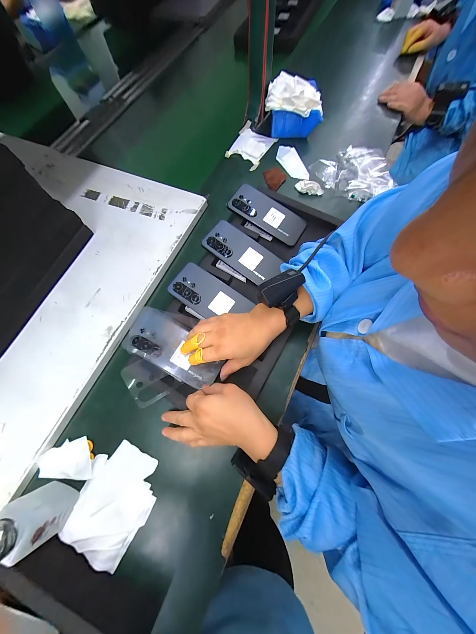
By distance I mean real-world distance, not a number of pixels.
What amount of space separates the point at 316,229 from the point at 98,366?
51.7cm

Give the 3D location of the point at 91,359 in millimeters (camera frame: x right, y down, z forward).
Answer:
(-267, 78, 386)

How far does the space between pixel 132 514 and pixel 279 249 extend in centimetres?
52.5

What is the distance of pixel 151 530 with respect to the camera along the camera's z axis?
37.5cm

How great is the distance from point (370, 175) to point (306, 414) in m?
0.600

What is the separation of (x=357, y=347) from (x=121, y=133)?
1144mm

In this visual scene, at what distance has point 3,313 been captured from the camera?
0.381 metres

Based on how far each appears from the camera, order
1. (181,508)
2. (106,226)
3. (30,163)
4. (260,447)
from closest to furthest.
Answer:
(260,447), (181,508), (106,226), (30,163)

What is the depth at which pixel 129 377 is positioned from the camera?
331mm

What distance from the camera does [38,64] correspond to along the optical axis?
0.712 m

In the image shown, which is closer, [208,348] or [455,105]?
[208,348]

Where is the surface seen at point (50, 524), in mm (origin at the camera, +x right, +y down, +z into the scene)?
(-258, 287, 292)

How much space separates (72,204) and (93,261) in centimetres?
19.4

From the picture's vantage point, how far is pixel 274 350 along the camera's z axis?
367 mm

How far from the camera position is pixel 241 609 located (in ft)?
1.294

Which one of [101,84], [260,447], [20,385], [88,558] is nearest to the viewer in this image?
[260,447]

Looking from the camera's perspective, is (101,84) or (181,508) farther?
(101,84)

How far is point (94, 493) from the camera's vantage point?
330 mm

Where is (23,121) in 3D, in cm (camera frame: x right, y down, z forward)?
(-74.8, -68.2, 74.0)

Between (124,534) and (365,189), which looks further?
(365,189)

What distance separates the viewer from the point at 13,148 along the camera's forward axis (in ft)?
1.758

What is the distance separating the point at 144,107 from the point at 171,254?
740 millimetres

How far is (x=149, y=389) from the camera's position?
34.4 cm
